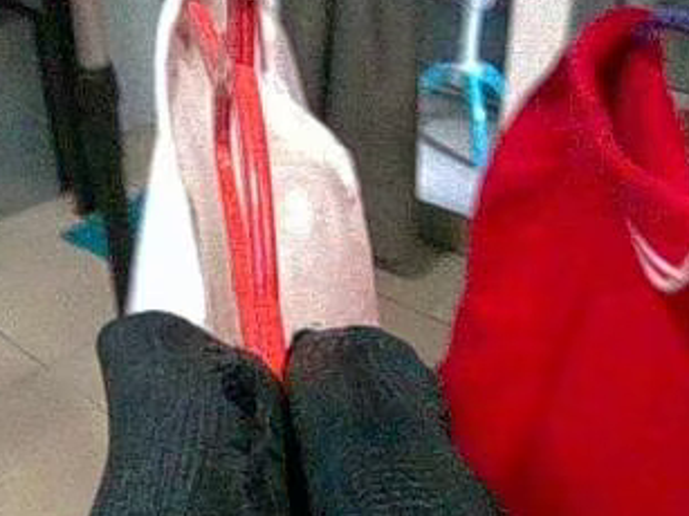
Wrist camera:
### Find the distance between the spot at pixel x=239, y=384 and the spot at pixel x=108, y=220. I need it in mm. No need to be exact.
681 mm

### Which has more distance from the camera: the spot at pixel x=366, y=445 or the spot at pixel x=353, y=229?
the spot at pixel x=353, y=229

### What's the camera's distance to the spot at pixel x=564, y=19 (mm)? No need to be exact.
958 mm

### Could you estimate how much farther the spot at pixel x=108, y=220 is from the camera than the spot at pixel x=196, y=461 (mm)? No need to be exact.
663 mm

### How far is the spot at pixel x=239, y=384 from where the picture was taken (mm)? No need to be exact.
78 mm

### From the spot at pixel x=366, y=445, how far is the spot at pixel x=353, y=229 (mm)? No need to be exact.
104 mm

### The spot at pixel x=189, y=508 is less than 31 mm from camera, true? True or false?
false

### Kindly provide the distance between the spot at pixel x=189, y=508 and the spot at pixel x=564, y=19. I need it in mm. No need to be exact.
959 mm

